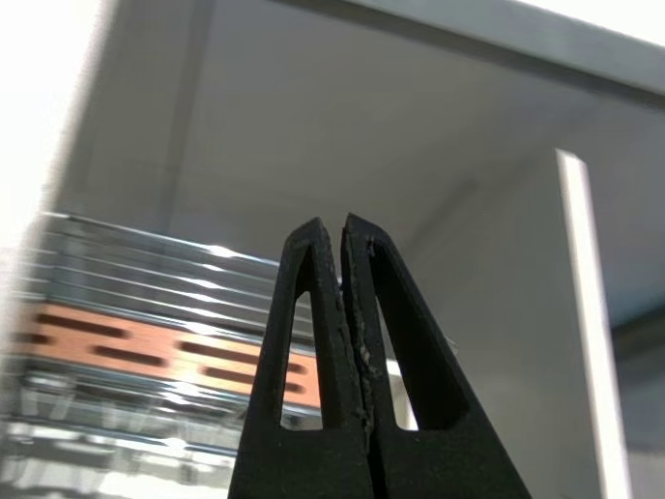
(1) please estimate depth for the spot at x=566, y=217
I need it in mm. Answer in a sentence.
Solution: Relative to the camera, the spot at x=566, y=217 sits at a depth of 425 mm.
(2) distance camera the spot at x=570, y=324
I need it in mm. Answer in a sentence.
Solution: From the lens, the spot at x=570, y=324 is about 397 mm away.
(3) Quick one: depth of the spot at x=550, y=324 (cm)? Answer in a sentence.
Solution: The depth of the spot at x=550, y=324 is 42 cm.
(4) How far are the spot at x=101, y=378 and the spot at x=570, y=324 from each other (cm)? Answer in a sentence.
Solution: Measured point to point, the spot at x=101, y=378 and the spot at x=570, y=324 are 37 cm apart.
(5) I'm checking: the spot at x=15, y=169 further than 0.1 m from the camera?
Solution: yes
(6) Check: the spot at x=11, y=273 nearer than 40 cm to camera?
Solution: yes
